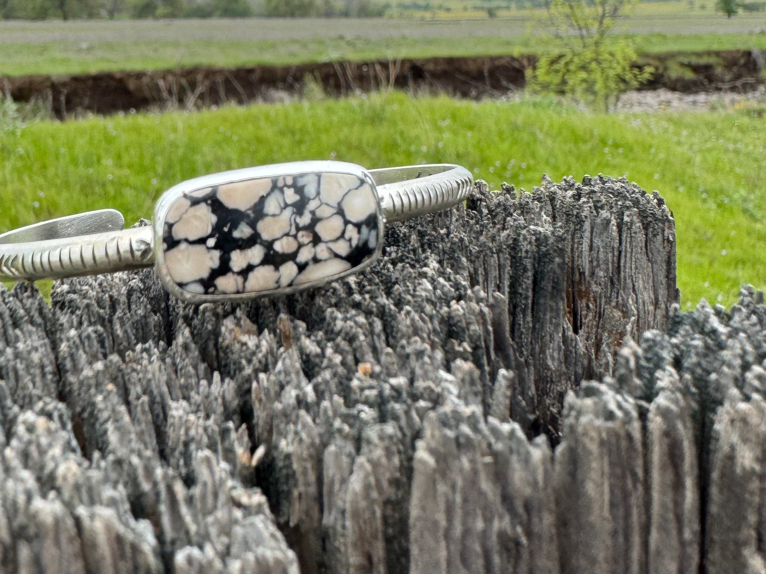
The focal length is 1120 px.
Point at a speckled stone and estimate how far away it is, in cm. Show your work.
Location: (268, 233)
Edge pixels: (162, 252), (379, 217)
Span in pixels = sqrt((379 - 162)^2 + (252 - 217)^2) = 220 px
Actual span: about 2.6 cm
Distance = focal length * actual span / span in pixels = 1120 * 2.6 / 220 = 13.2 cm
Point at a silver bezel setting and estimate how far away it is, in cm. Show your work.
Location: (260, 175)
Edge pixels: (154, 242), (379, 202)
Span in pixels = sqrt((379 - 154)^2 + (242 - 202)^2) = 229 px
Actual span: about 2.7 cm
Distance = focal length * actual span / span in pixels = 1120 * 2.7 / 229 = 13.2 cm
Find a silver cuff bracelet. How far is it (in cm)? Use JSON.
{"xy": [238, 230], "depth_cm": 13.2}
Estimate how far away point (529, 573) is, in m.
0.100
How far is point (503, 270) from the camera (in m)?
0.152
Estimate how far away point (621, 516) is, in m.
0.100
